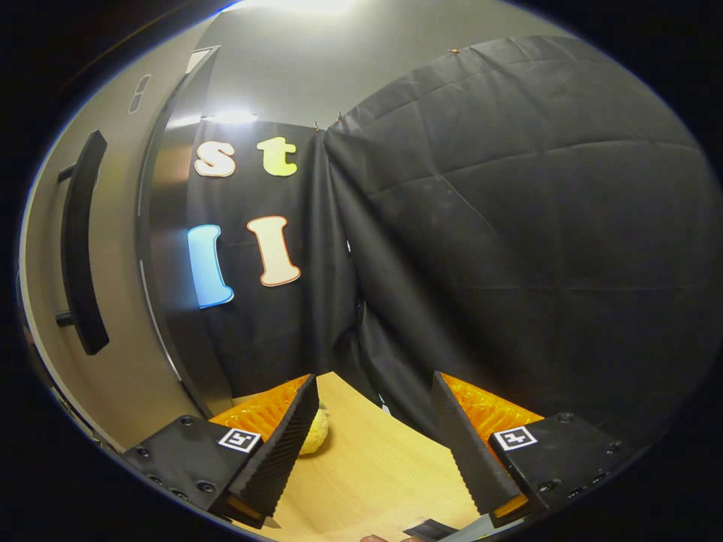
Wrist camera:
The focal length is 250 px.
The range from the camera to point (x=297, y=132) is 1073 mm.
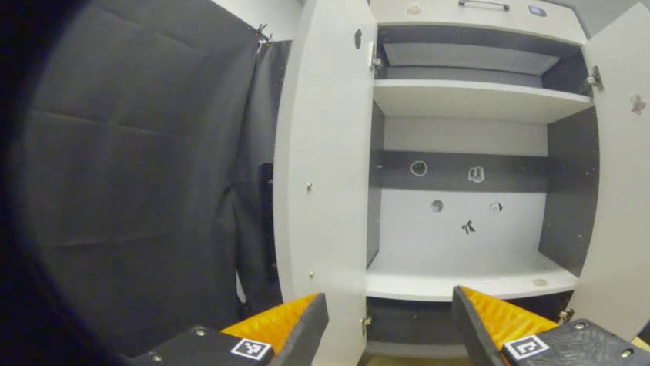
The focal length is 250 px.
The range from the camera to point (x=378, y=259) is 651 mm.
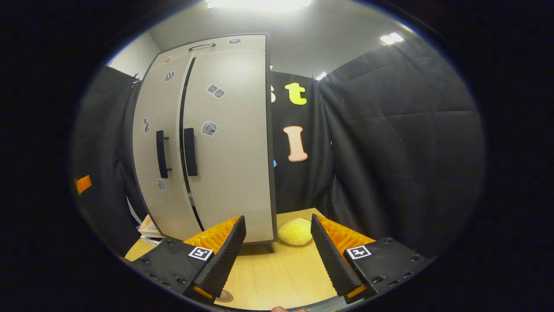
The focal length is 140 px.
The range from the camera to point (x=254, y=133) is 370 mm.
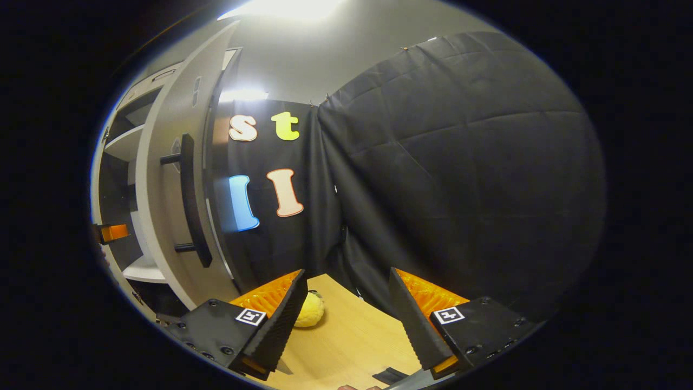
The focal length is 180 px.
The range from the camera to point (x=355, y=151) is 909 mm.
